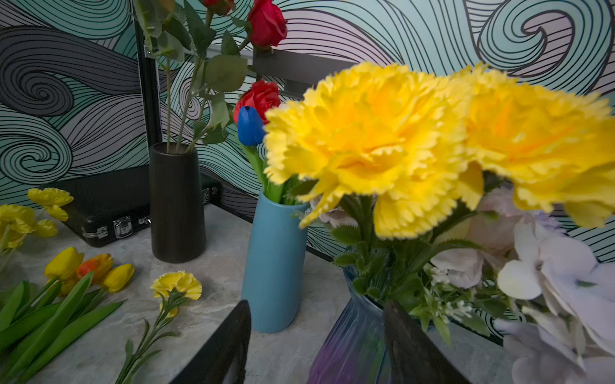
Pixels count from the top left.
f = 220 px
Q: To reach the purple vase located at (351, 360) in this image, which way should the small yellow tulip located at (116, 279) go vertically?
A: Down
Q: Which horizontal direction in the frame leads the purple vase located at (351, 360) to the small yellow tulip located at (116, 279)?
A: Left
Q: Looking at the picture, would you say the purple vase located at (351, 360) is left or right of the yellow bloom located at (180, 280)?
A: Right
